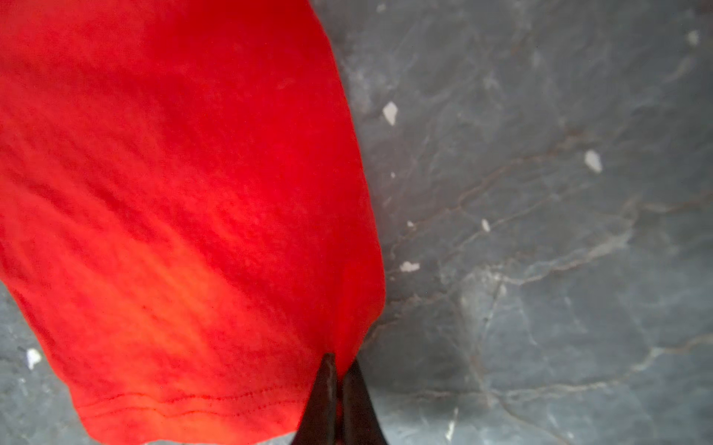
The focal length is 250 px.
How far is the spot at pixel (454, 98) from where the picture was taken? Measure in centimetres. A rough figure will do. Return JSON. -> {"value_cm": 7}
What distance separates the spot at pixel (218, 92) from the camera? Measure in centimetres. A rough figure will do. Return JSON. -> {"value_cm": 8}
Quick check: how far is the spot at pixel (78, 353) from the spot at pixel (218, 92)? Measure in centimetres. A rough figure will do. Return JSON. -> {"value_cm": 13}
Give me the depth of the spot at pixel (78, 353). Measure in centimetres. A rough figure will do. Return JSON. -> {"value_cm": 11}
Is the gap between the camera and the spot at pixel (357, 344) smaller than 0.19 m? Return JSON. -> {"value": true}
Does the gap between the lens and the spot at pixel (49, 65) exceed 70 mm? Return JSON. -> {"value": true}
